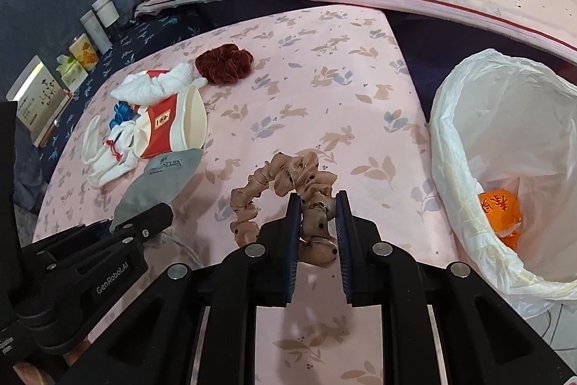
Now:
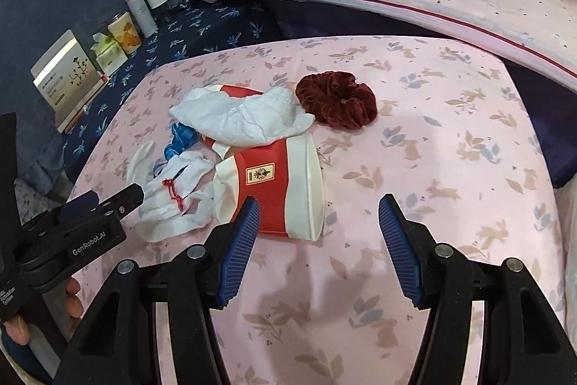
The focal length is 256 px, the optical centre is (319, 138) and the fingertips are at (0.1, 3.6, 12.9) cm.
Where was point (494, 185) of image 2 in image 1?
[342, 101]
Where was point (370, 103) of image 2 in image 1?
[244, 61]
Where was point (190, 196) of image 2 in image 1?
[125, 150]
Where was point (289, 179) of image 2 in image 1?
[175, 117]
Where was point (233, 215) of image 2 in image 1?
[145, 150]
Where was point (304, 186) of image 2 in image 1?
[181, 117]
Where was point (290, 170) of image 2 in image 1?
[177, 110]
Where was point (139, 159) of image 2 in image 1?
[91, 129]
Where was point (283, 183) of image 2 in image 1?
[172, 120]
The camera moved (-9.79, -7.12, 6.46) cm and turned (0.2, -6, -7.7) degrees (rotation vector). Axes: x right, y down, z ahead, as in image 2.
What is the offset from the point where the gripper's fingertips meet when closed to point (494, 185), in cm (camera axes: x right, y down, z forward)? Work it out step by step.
In image 1: (342, 101)
Lens distortion: too large to triangulate
Depth by eye ~ 18.0 cm
Right of the camera ~ 15.1 cm
Down from the camera ~ 4.1 cm
Offset = (right, down, depth) - fingertips = (15.1, 4.1, 18.0) - (0.1, 3.6, 12.9) = (15.0, 0.5, 5.1) cm
Would closing now pinch that exact spot? no
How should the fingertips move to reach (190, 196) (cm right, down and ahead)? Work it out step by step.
In image 1: (125, 150)
Lens distortion: too large to triangulate
Depth by eye ~ 22.3 cm
Right of the camera ~ -12.6 cm
Down from the camera ~ 5.7 cm
Offset = (right, down, depth) - fingertips = (-12.6, 5.7, 22.3) - (0.1, 3.6, 12.9) = (-12.7, 2.1, 9.4) cm
Would closing now pinch that exact spot? no
